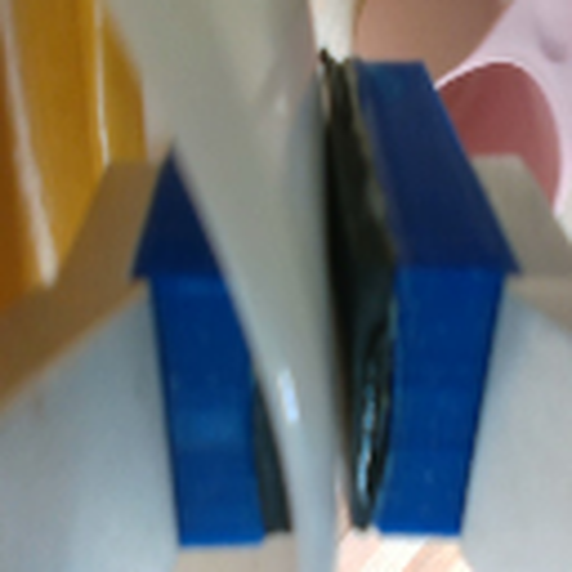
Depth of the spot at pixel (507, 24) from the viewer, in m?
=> ~0.203 meters
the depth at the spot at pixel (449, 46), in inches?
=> ~8.5 inches
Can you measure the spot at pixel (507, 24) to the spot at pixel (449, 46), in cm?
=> ~2.1 centimeters
